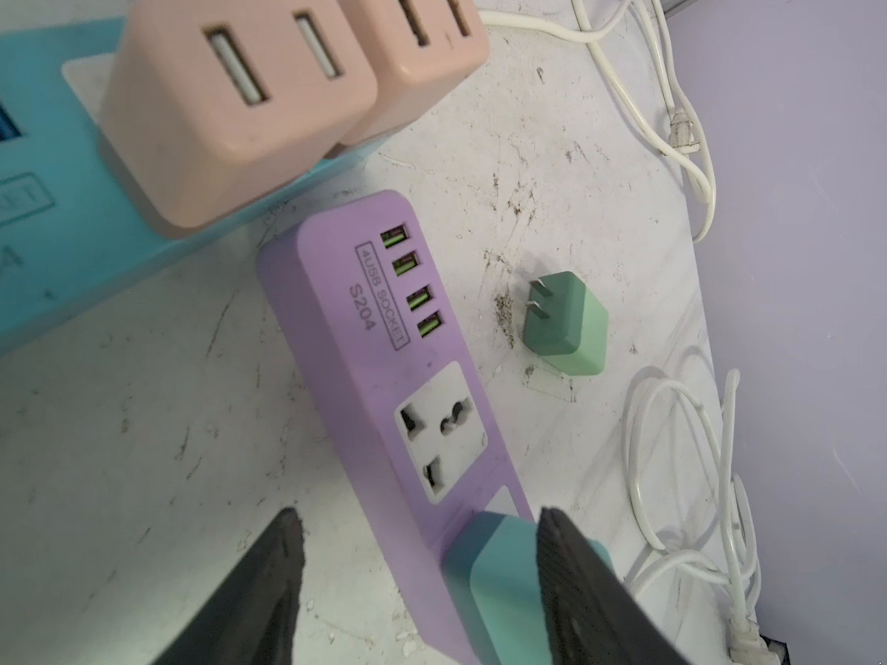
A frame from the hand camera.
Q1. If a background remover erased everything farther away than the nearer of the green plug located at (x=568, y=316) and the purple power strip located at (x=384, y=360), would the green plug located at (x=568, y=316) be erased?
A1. Yes.

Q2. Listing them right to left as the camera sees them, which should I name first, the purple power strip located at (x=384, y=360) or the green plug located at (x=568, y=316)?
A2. The green plug.

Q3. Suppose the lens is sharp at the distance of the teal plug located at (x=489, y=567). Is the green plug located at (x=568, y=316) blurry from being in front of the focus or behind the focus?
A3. Behind the focus.

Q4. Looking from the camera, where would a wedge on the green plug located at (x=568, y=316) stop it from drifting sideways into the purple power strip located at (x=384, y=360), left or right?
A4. Left.

